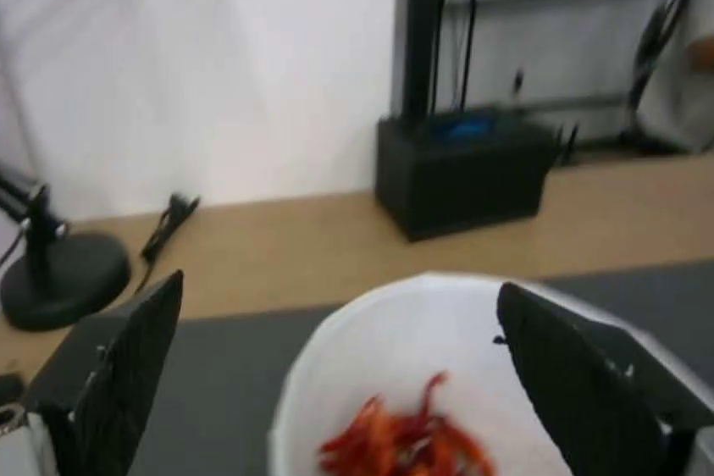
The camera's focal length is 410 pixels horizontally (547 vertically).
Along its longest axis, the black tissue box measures 226 millimeters.
